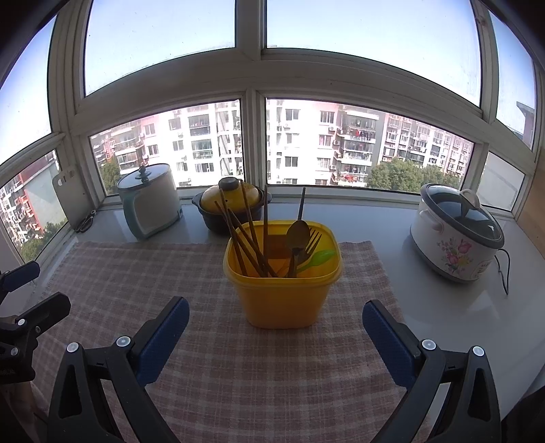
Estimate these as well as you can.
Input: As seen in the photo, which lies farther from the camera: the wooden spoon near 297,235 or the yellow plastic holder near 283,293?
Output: The wooden spoon.
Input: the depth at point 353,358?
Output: ~10.6 inches.
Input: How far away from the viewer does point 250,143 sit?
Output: ~21.3 inches.
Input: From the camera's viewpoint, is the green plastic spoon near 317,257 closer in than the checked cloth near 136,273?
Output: Yes.
